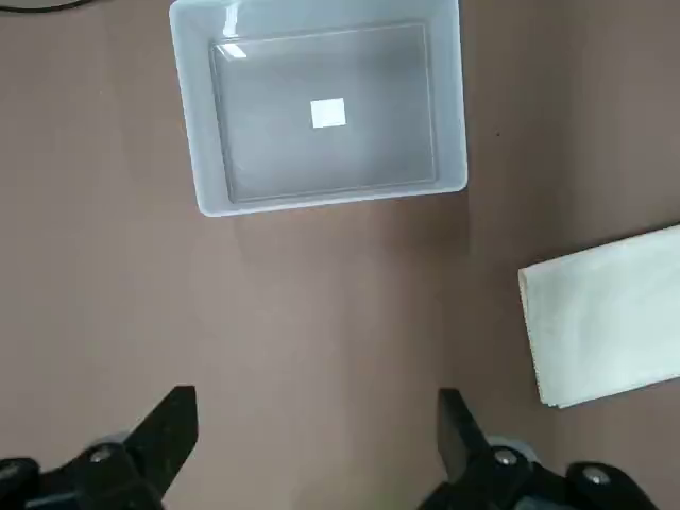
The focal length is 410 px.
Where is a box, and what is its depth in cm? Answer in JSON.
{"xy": [324, 112], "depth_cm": 57.3}
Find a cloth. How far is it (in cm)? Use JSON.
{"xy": [606, 320], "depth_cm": 60.6}
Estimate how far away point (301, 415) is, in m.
0.64
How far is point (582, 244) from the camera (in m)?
0.60
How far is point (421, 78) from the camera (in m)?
0.57
